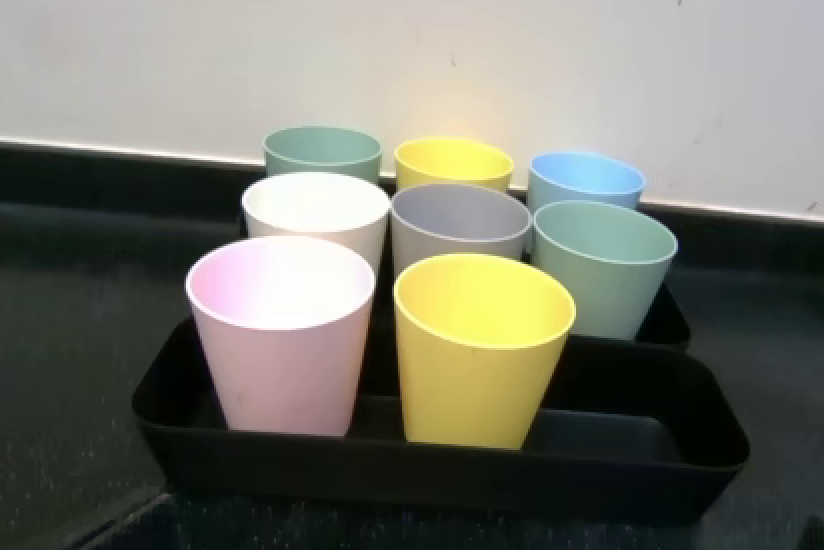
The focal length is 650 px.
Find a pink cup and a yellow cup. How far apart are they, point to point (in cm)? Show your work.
Pink cup: pixel (277, 289), depth ≈ 29.9 cm
Yellow cup: pixel (487, 317), depth ≈ 31.3 cm
Offset in the image plane ≈ 9.8 cm
Depth offset = 31.3 − 29.9 = 1.4 cm
Total distance = √(offset in the image plane² + depth offset²) = √(9.8² + 1.4²) = 9.9 cm
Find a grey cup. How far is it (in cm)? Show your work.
Pixel: (455, 219)
Edge pixels: (392, 232), (529, 214)
Span in pixels = √((529 − 392)² + (232 − 214)²) = 138 px
Physical span ≈ 7.7 cm
Distance from the camera = focal length × physical span / span in pixels = 650 × 7.7 / 138 = 36.3 cm
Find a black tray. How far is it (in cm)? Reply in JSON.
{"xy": [641, 431], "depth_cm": 34.7}
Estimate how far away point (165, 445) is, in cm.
26.5
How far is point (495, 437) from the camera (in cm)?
28.1
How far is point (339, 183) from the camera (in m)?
0.36
